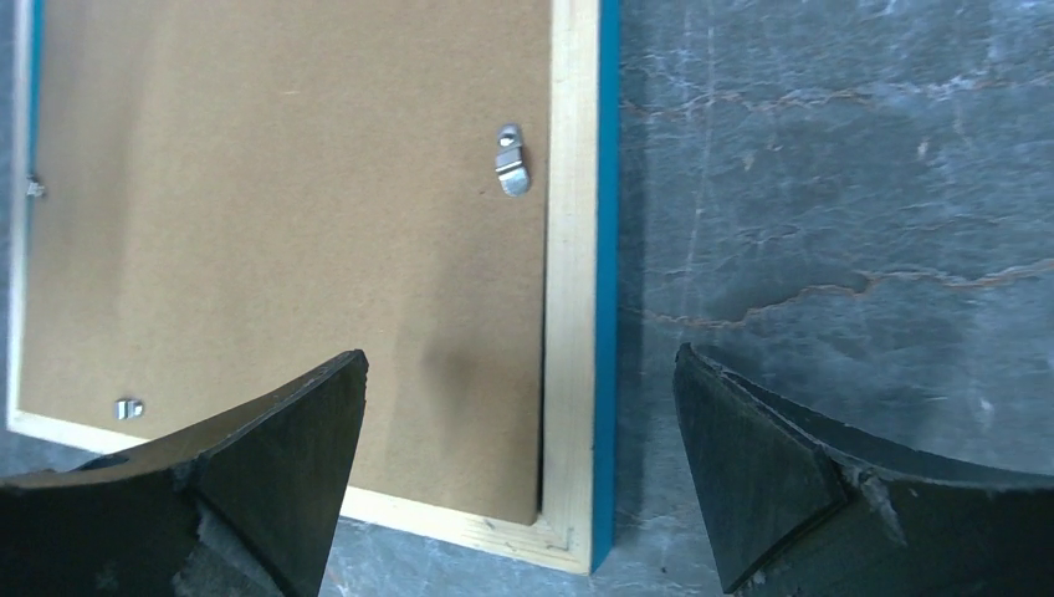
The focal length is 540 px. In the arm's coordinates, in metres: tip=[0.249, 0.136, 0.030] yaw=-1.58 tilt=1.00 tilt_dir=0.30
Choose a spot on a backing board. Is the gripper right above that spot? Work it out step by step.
Backing board: pixel (280, 224)
Spot straight below the gripper: (525, 359)
Gap right in the image ≈ -0.101 m
Gap up in the image ≈ 0.047 m
Image right, in the arm's axes = (cos(yaw), sin(yaw)) = (cos(-1.58), sin(-1.58)) = (-0.009, -1.000)
Image up, in the arm's axes = (-sin(yaw), cos(yaw)) = (1.000, -0.009)
Move = gap right × image right + gap up × image up = -0.101 × (-0.009, -1.000) + 0.047 × (1.000, -0.009) = (0.048, 0.101) m
New position = tip + move = (0.249, 0.136) + (0.048, 0.101) = (0.297, 0.237) m
Length of the move = √(0.048² + 0.101²) = 0.112 m
Lined up (within 0.02 m)? 0.112 ≥ 0.02, so no
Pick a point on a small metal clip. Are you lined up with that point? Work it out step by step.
Small metal clip: pixel (510, 167)
Spot straight below the gripper: (525, 359)
Gap right in the image ≈ -0.005 m
Gap up in the image ≈ 0.055 m
Image right, in the arm's axes = (cos(yaw), sin(yaw)) = (cos(-1.58), sin(-1.58)) = (-0.009, -1.000)
Image up, in the arm's axes = (-sin(yaw), cos(yaw)) = (1.000, -0.009)
Move = gap right × image right + gap up × image up = -0.005 × (-0.009, -1.000) + 0.055 × (1.000, -0.009) = (0.055, 0.005) m
New position = tip + move = (0.249, 0.136) + (0.055, 0.005) = (0.304, 0.141) m
Length of the move = √(0.055² + 0.005²) = 0.055 m
Lined up (within 0.02 m)? 0.055 ≥ 0.02, so no
